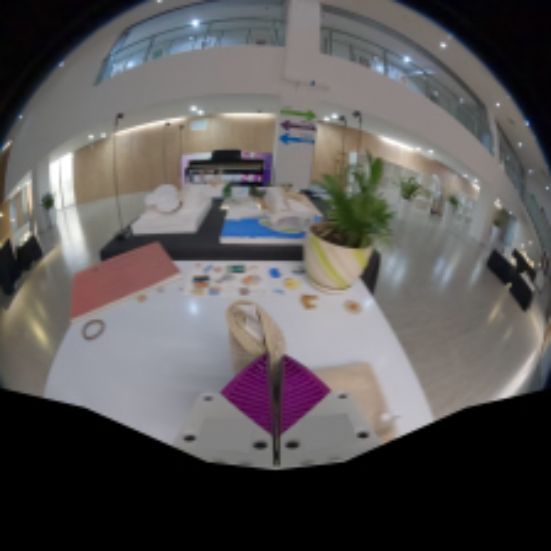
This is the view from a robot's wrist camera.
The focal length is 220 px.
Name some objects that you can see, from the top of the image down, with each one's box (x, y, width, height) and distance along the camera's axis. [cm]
1. potted green plant: [305, 155, 89, 138], 46.0 cm
2. potted green plant: [443, 194, 17, 30], 428.9 cm
3. red book: [71, 244, 111, 78], 50.9 cm
4. black chair: [362, 248, 19, 47], 85.9 cm
5. colorful sticker: [283, 278, 17, 12], 58.1 cm
6. colorful sticker: [300, 295, 17, 15], 52.8 cm
7. colorful sticker: [344, 300, 18, 15], 52.2 cm

